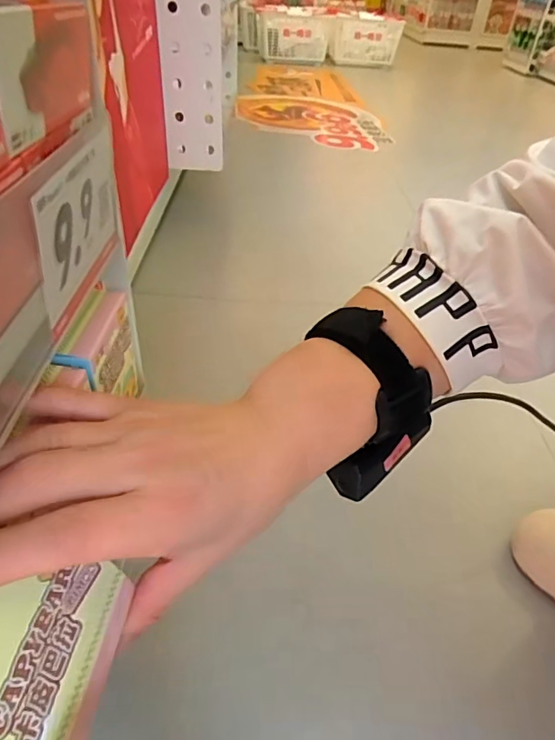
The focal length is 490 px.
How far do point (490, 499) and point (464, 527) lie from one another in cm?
4.8

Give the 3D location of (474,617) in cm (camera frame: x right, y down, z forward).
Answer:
(16.9, 21.3, 42.3)

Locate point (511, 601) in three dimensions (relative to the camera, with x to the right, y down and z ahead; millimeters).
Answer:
(208, 205, 435)

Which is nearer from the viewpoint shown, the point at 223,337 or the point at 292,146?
the point at 223,337

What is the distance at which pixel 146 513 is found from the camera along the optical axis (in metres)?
0.173

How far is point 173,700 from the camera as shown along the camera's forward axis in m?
0.359

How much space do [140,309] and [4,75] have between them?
619 millimetres

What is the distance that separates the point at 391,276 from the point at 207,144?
28.10 inches

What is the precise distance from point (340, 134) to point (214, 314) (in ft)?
3.954

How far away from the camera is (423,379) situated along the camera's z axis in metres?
0.248

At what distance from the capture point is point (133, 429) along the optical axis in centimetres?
19.8

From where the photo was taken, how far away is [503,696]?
0.378 m

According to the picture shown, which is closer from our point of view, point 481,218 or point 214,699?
point 481,218

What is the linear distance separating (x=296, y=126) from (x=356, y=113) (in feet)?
1.038

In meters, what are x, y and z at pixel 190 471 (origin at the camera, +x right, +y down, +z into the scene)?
(-0.034, 0.040, 0.191)

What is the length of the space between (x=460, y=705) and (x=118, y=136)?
0.671 meters

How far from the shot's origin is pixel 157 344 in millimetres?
737

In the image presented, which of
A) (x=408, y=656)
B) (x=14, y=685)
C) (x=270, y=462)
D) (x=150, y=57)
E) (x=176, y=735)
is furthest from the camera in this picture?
(x=150, y=57)

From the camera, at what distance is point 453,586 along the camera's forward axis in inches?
17.34

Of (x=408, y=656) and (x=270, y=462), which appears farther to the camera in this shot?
(x=408, y=656)

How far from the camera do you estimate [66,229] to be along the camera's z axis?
0.638ft

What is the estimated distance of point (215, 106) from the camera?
835 mm

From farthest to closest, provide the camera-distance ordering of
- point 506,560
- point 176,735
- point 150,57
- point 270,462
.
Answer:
point 150,57 > point 506,560 > point 176,735 > point 270,462
